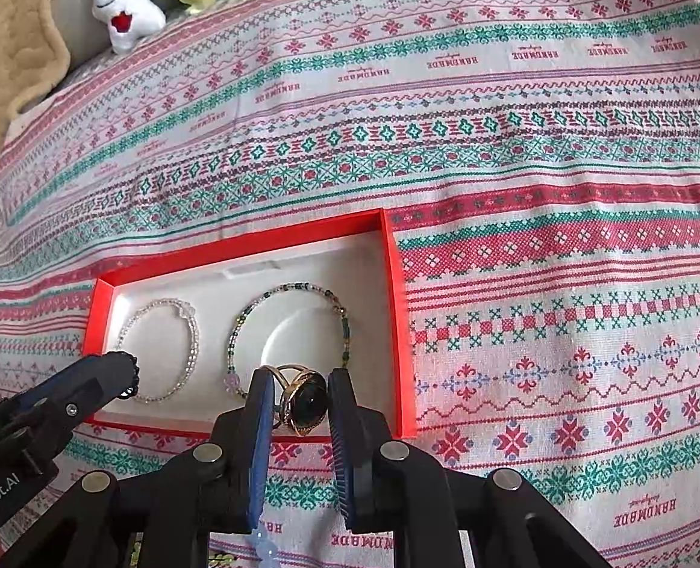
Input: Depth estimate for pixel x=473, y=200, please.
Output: 19.9 centimeters
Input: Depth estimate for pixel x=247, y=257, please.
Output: 18.3 centimeters
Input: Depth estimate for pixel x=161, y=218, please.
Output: 26.2 centimeters
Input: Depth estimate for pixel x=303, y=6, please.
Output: 28.4 centimeters
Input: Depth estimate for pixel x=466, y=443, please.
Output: 15.4 centimeters
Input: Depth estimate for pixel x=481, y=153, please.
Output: 21.5 centimeters
